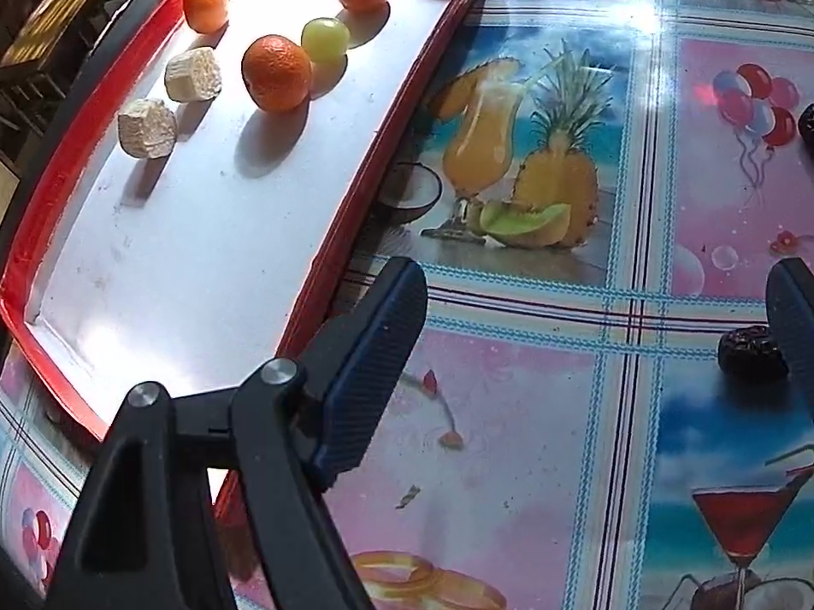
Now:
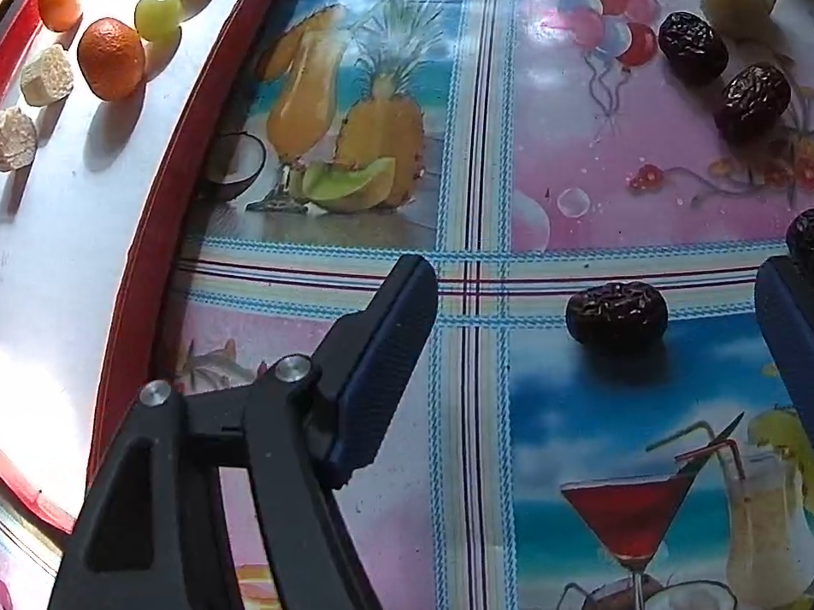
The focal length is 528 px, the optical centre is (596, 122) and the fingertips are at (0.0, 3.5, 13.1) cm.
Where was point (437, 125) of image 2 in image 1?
[609, 180]
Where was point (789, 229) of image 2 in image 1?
out of view
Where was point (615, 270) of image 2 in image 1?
[755, 315]
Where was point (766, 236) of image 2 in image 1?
out of view
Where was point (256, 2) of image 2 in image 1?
[437, 46]
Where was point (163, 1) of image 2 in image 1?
[332, 27]
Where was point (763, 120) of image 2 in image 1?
out of view
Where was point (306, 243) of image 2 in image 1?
[483, 271]
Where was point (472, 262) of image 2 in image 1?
[637, 300]
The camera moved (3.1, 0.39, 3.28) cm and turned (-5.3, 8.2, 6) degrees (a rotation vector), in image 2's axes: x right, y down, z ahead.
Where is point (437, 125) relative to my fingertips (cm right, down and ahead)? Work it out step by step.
Match in image 1: (609, 180)
Lens distortion: small
Corrected for the turn = (609, 180) rotated by (5.3, -8.2, -6) degrees = (537, 133)
Parallax in x = 537 - 437 = 100 px
Pixels from centre = 537 - 596 = -59 px
Depth = (focal length × move right - pixels from centre × move ahead) / parallax = (528 × 3.1 - (-59) × 3.28) / 100 = (1636.8 - (-193.52)) / 100 = 1830.32 / 100 = 18.3 cm
Right of the camera ≈ -5.7 cm
Down from the camera ≈ 0.1 cm
From the fingertips = (right, down, depth) - fingertips = (-5.7, 0.1, 18.3) - (0.0, 3.5, 13.1) = (-5.7, -3.4, 5.2) cm
If I closed now, would that point be between the fingertips? no
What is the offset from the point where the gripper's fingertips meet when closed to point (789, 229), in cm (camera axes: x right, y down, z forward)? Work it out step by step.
Match in image 1: out of view, so can't triangulate
Estimated depth ≈ 15.2 cm
Right of the camera ≈ 5.9 cm
Down from the camera ≈ 3.3 cm
From the fingertips = (right, down, depth) - fingertips = (5.9, 3.3, 15.2) - (0.0, 3.5, 13.1) = (5.9, -0.2, 2.1) cm
If I closed now, would that point be between the fingertips? no
